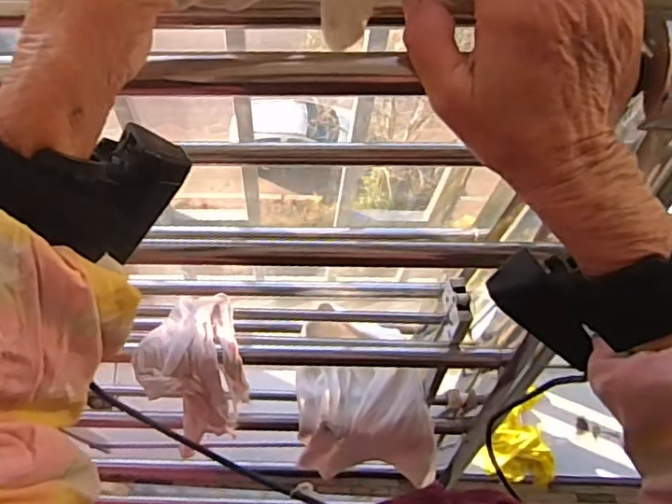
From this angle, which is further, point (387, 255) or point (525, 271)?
point (387, 255)

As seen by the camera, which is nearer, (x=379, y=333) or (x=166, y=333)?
(x=166, y=333)

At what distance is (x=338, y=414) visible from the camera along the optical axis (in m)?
0.614

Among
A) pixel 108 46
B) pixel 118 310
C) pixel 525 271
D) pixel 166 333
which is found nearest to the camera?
pixel 108 46

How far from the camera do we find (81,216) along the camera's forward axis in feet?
0.726

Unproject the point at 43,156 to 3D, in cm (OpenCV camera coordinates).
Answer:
(-10.7, -3.5, 20.9)

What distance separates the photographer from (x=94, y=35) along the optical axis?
0.203 meters

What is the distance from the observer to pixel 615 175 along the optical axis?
29.3cm

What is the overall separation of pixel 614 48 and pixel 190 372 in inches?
15.06

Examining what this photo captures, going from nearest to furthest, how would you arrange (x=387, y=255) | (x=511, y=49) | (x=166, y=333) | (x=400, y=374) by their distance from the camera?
(x=511, y=49) → (x=387, y=255) → (x=166, y=333) → (x=400, y=374)

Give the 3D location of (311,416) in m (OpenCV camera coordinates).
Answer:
(-0.028, 0.167, 0.610)

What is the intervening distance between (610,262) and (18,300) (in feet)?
0.827

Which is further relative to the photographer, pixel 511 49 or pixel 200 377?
pixel 200 377

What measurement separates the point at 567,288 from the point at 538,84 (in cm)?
10.3

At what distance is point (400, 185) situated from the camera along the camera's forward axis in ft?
3.194

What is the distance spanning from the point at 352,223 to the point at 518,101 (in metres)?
0.720

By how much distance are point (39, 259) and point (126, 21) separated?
0.292ft

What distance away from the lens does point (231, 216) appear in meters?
0.961

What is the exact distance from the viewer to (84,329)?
22.2 cm

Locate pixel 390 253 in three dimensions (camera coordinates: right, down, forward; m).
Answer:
(0.035, 0.001, 0.430)

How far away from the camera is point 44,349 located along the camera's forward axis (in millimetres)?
215

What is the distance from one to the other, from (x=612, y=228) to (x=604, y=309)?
44mm

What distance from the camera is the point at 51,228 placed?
21.2 cm
